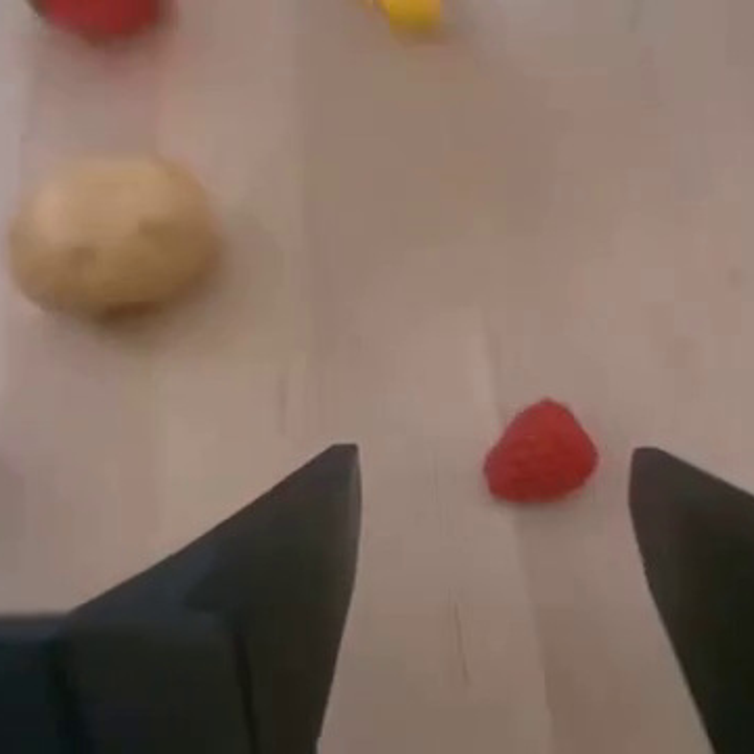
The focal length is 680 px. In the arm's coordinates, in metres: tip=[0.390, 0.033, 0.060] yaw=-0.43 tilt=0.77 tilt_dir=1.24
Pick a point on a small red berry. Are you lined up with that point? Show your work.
Small red berry: at (543, 453)
Where the gripper would land if lowered straight down: (504, 552)
Gap right in the picture ~ 0.010 m
Gap up in the picture ~ 0.021 m
Picture right, in the arm's axes = (cos(yaw), sin(yaw)) = (cos(-0.43), sin(-0.43)) = (0.909, -0.417)
Picture up, in the arm's axes = (-sin(yaw), cos(yaw)) = (0.417, 0.909)
Move = gap right * picture right + gap up * picture up = 0.010 * (0.909, -0.417) + 0.021 * (0.417, 0.909) = (0.018, 0.015) m
Goal = tip + move = (0.390, 0.033) + (0.018, 0.015) = (0.408, 0.048) m
Length of the move = sqrt(0.018**2 + 0.015**2) = 0.023 m
Lined up (within 0.02 m)? 0.023 >= 0.02, so no
